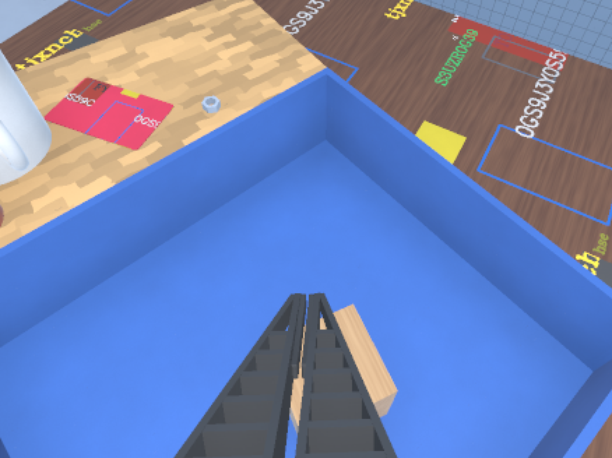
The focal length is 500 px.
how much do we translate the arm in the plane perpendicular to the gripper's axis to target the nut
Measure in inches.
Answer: left 3.8 inches / up 0.4 inches
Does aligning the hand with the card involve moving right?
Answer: nope
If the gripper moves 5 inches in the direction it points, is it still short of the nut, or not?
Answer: yep
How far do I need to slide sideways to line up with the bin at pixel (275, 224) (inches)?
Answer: left 1.4 inches
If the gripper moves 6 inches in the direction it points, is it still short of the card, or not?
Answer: yep
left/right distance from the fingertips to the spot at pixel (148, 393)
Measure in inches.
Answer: left 3.9 inches
